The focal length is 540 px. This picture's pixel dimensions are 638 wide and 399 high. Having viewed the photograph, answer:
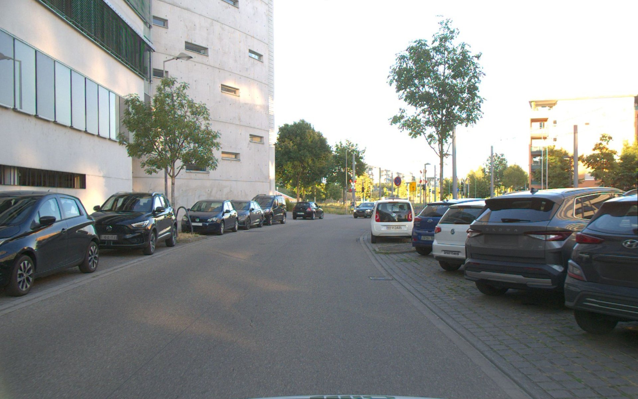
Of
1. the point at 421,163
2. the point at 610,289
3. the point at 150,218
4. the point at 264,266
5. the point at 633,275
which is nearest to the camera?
the point at 633,275

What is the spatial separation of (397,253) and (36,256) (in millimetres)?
9687

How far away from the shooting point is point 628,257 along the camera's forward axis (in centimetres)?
518

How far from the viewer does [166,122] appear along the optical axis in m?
18.5

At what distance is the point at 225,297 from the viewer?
8.58 meters

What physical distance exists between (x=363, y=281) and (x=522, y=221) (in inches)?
154

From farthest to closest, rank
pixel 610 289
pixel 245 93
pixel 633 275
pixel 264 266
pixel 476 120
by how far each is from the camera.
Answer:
pixel 245 93 > pixel 476 120 > pixel 264 266 > pixel 610 289 > pixel 633 275

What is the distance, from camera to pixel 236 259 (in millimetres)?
14052

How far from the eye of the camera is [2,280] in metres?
7.87

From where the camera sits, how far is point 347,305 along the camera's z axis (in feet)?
26.9

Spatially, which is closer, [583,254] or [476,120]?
[583,254]

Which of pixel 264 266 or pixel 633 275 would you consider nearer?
pixel 633 275

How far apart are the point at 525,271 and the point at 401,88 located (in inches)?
461

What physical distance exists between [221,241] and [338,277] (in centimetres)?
978

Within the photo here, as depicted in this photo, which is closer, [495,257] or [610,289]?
[610,289]

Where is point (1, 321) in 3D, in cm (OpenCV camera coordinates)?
(-409, 151, 680)

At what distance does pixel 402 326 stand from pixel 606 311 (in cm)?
242

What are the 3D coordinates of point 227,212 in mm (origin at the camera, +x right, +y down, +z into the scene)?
(-4307, 682, 23884)

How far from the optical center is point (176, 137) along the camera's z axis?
18733mm

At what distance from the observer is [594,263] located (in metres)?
5.48

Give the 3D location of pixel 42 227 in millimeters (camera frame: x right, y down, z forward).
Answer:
(-4656, 501, 8874)

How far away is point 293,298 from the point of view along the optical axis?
8.66 m

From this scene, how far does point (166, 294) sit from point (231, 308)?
1677 millimetres
